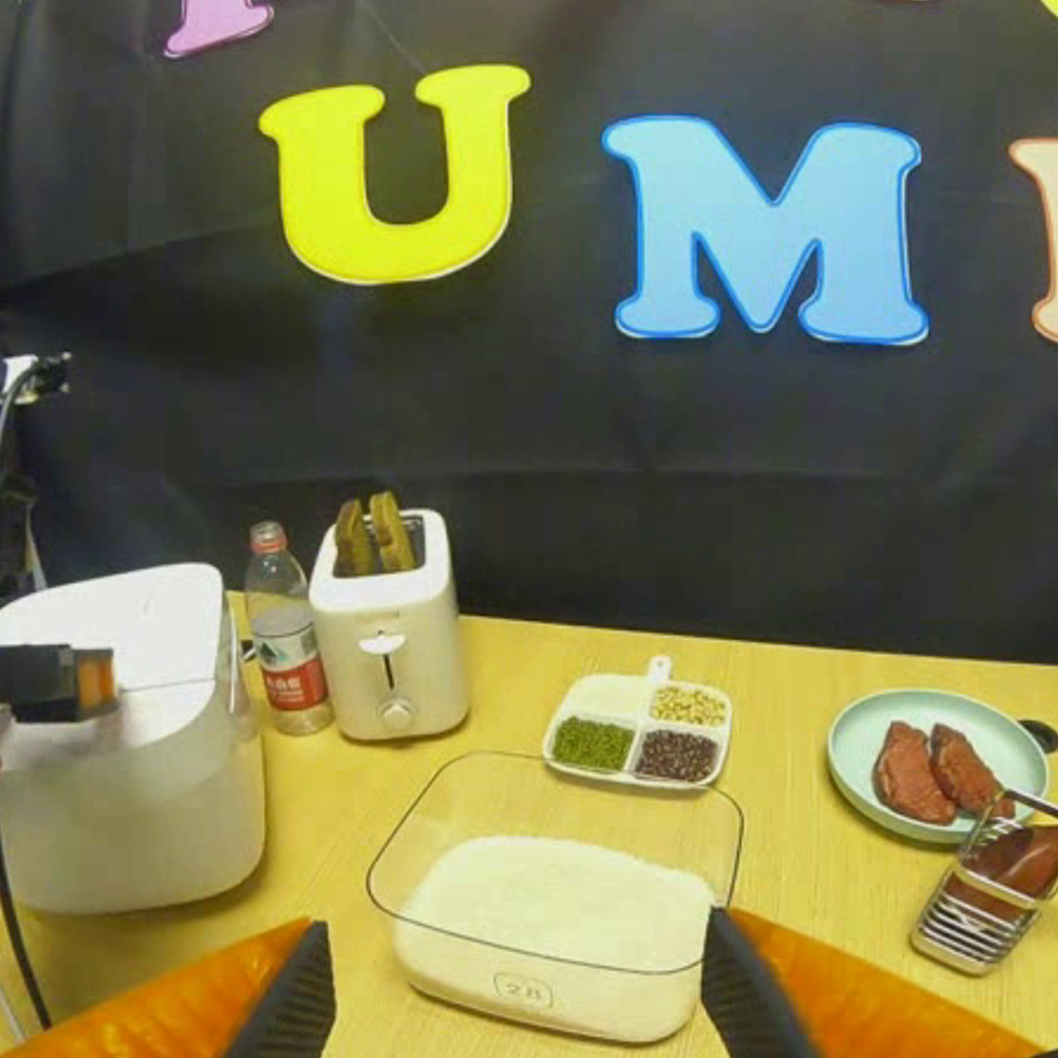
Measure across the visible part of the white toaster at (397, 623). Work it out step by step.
Physical size ≈ 11.8 cm
Edge pixels: (316, 633), (457, 617)
Size in the image = √((457 - 316)² + (633 - 617)²) = 142 px
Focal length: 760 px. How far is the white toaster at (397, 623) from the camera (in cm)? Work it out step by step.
Distance = focal length · physical size / size in the image = 760 · 11.8 / 142 = 63.2 cm
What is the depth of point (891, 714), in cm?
62.9
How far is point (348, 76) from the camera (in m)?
0.651
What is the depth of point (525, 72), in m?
0.628
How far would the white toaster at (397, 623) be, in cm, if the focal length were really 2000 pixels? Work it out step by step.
Distance = focal length · physical size / size in the image = 2000 · 11.8 / 142 = 166.2 cm
